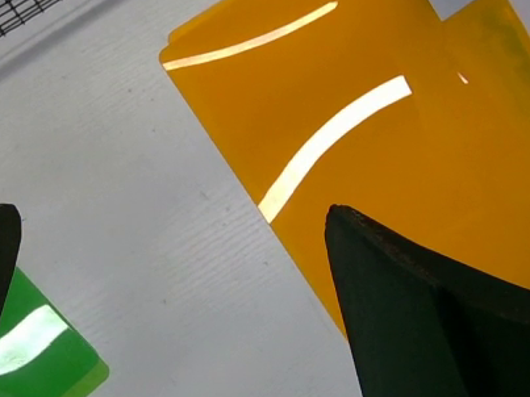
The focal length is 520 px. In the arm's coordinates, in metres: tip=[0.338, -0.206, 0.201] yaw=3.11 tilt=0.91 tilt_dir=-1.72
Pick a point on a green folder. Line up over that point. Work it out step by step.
Green folder: at (44, 368)
Spot straight below the gripper: (139, 186)
Error right in the image ≈ -0.064 m
Error up in the image ≈ -0.121 m
Image right, in the arm's axes = (cos(yaw), sin(yaw)) = (cos(3.11), sin(3.11)) = (-1.000, 0.032)
Image up, in the arm's axes = (-sin(yaw), cos(yaw)) = (-0.032, -1.000)
Move = error right * image right + error up * image up = -0.064 * (-1.000, 0.032) + (-0.121) * (-0.032, -1.000) = (0.068, 0.119) m
Target = tip + move = (0.338, -0.206) + (0.068, 0.119) = (0.406, -0.087) m
Length of the move = sqrt(0.068^2 + 0.119^2) = 0.137 m
Already lined up (within 0.02 m)? 0.137 >= 0.02, so no
